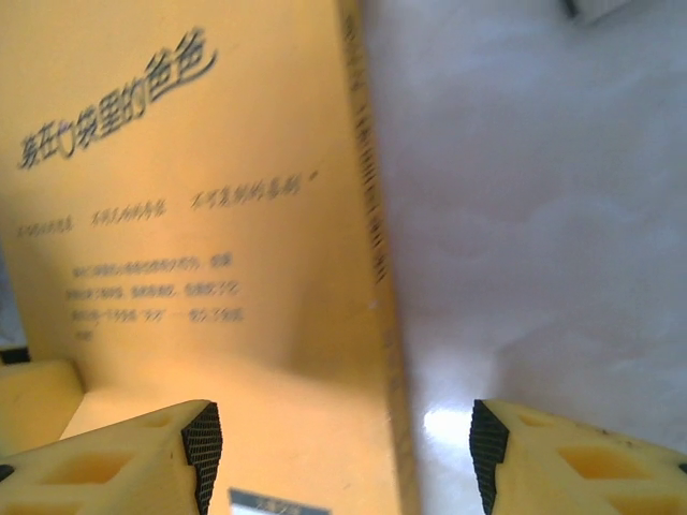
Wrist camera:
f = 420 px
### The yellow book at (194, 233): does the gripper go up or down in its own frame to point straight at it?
It's up in the gripper's frame.

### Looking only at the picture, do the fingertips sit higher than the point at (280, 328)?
No.

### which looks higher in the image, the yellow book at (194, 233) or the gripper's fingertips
The yellow book at (194, 233) is higher in the image.

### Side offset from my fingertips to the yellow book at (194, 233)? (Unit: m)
Looks like 0.043 m left.

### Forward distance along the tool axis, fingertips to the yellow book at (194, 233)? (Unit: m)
0.045 m forward.

